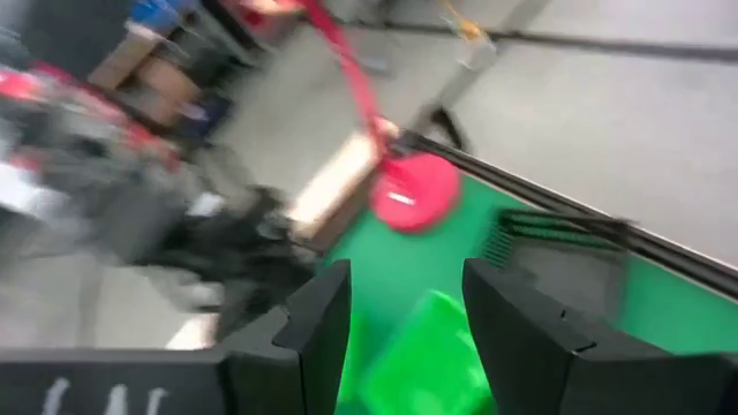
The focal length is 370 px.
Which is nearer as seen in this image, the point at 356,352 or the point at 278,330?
the point at 278,330

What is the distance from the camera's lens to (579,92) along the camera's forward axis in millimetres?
1570

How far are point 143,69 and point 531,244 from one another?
3939 millimetres

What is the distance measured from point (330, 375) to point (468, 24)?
8.335 feet

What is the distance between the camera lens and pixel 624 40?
158.0 cm

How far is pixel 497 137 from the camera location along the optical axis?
1.69 m

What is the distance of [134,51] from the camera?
3274mm

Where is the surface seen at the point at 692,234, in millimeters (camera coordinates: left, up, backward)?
(-944, -72, -1081)

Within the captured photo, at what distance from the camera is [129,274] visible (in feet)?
9.98

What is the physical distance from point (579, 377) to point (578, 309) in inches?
16.57

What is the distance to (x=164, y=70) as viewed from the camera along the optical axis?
137.94 inches

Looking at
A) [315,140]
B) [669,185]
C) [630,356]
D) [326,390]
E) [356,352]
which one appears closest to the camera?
[630,356]

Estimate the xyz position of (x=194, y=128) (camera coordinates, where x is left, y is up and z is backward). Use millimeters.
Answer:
(1713, 795, -3626)

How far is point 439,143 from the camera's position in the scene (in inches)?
25.22

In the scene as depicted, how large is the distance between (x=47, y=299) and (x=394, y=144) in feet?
15.36

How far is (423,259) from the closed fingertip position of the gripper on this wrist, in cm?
47.4

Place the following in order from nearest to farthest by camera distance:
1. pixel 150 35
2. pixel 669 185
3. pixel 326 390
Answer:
pixel 326 390, pixel 669 185, pixel 150 35

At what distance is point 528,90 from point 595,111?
1.137 ft

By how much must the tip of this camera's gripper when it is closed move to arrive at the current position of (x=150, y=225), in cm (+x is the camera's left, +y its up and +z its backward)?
(18.3, 0.6, -18.2)

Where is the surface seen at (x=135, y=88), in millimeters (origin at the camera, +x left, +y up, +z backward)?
(2146, 1115, -3389)

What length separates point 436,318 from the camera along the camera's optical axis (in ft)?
1.51

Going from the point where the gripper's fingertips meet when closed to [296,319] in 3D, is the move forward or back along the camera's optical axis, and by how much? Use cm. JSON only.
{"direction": "back", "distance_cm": 4.1}

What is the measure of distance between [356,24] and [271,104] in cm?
103.1

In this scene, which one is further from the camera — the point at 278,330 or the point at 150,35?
the point at 150,35

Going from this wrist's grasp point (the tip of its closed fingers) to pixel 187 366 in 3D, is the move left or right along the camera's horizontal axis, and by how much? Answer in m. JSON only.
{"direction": "left", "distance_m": 0.028}

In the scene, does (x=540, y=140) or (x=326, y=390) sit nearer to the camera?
(x=326, y=390)

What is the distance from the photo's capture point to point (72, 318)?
322.3 centimetres
